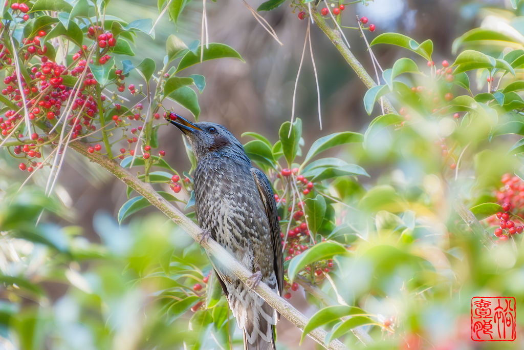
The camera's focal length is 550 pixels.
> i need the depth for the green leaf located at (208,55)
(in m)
0.527
